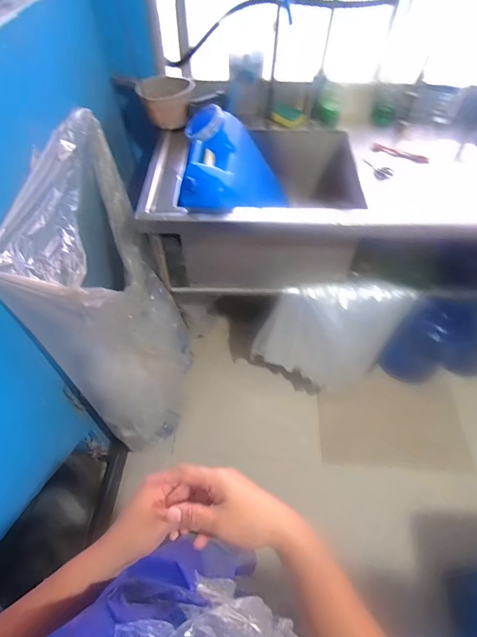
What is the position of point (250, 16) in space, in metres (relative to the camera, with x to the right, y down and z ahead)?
(0.038, -0.935, 1.100)

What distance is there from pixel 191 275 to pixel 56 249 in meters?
0.408

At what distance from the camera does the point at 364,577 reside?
130.1cm

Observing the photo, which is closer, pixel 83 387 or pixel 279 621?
pixel 279 621

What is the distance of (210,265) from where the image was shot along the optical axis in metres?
1.054

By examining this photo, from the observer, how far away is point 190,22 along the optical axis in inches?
45.53

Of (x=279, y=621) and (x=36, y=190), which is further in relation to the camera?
(x=36, y=190)

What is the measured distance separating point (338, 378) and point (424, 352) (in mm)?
439

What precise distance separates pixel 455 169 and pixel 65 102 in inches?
50.66

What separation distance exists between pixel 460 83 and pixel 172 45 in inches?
36.77

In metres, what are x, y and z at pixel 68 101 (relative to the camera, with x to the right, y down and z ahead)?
(-0.458, -0.584, 0.954)

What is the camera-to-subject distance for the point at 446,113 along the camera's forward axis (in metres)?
1.214

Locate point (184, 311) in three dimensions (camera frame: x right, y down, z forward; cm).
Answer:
(-20.8, -2.8, 137.0)

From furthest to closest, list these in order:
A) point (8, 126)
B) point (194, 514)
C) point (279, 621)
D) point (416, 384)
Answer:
1. point (416, 384)
2. point (8, 126)
3. point (279, 621)
4. point (194, 514)

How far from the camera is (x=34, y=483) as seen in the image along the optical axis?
0.855 metres

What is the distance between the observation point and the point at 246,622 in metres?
0.262

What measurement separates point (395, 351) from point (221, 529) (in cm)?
146.4

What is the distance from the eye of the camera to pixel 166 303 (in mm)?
1037

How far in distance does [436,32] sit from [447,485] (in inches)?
66.12

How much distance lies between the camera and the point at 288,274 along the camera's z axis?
1.100 m

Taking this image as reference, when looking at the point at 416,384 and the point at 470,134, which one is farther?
the point at 416,384

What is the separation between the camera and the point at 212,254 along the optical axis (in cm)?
102.6

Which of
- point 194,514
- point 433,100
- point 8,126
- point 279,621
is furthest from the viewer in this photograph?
point 433,100
